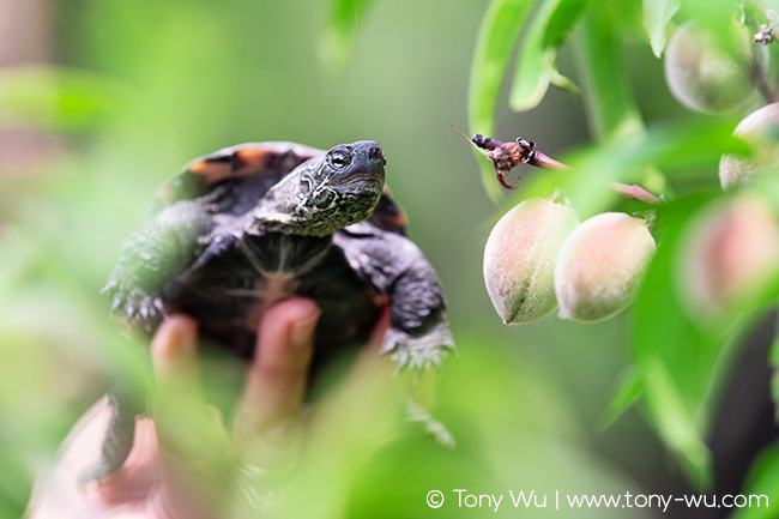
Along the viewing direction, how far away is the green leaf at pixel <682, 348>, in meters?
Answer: I'd estimate 0.290 m.
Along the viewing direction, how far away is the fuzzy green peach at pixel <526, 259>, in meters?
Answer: I'd estimate 0.340 m.
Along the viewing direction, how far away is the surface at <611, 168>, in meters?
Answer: I'd estimate 0.260 m.
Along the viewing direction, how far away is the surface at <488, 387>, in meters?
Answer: I'd estimate 0.458 m.
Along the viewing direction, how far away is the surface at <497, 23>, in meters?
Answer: I'd estimate 0.373 m.
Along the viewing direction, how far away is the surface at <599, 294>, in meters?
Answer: I'd estimate 0.327 m.
